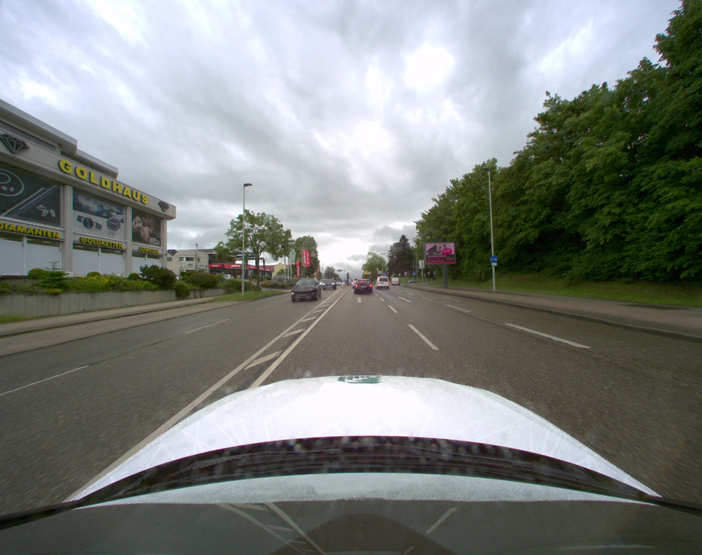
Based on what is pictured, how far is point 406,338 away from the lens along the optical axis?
255 inches

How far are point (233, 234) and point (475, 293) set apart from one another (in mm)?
22954

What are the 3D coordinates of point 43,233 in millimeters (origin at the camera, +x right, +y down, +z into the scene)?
(-21725, -2938, 18279)

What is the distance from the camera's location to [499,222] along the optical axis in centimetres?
2369

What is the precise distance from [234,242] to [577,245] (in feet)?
101

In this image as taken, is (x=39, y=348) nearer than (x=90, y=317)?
Yes

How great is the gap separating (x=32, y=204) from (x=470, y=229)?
126 ft

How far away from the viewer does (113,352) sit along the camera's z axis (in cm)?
614

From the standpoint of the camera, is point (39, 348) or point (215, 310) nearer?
point (39, 348)

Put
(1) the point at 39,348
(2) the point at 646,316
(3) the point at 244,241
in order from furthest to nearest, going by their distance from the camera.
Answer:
(3) the point at 244,241
(2) the point at 646,316
(1) the point at 39,348

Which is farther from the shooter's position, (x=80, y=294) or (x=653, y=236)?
(x=80, y=294)

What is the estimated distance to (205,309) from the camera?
16.1 m

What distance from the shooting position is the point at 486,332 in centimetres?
725

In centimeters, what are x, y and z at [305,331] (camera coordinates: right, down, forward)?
(-148, 158, 762)

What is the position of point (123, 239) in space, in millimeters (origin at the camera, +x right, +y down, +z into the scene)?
(-22126, -3395, 25033)

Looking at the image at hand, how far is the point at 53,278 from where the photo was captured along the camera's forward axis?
570 inches

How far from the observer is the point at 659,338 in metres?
6.25

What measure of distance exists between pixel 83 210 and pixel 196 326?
2118 cm

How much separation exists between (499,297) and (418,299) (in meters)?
5.15

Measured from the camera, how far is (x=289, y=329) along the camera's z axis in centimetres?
802

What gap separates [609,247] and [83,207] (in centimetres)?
3889

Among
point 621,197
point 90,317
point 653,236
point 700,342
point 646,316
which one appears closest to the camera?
point 700,342

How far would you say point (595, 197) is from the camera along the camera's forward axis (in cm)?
1589
